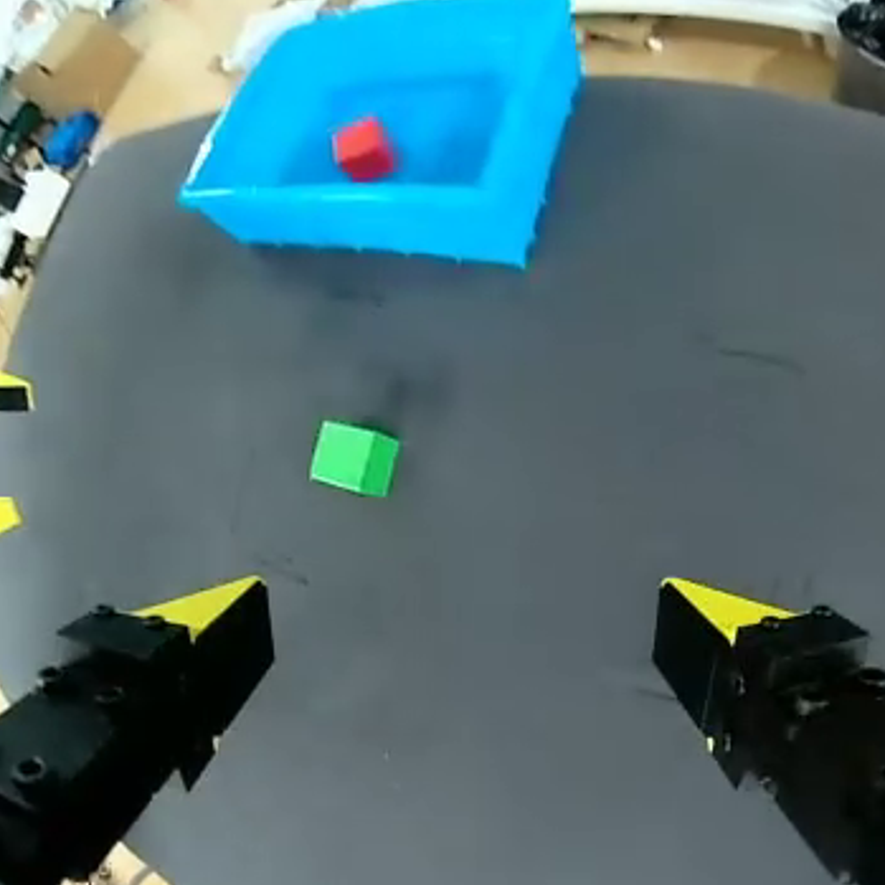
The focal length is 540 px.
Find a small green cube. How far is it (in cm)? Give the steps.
Location: (353, 460)
Edge pixels: (314, 448), (393, 469)
Size in the image = sqrt((393 - 314)^2 + (469 - 448)^2) = 82 px
Physical size ≈ 4.0 cm
Distance = focal length * physical size / size in the image = 540 * 4.0 / 82 = 26.3 cm
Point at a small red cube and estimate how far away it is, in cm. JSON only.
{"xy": [366, 155], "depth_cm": 30.0}
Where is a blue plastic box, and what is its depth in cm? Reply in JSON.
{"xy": [467, 74], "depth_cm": 32.7}
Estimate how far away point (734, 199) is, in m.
0.247
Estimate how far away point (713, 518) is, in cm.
21.4
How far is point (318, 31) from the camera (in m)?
0.308
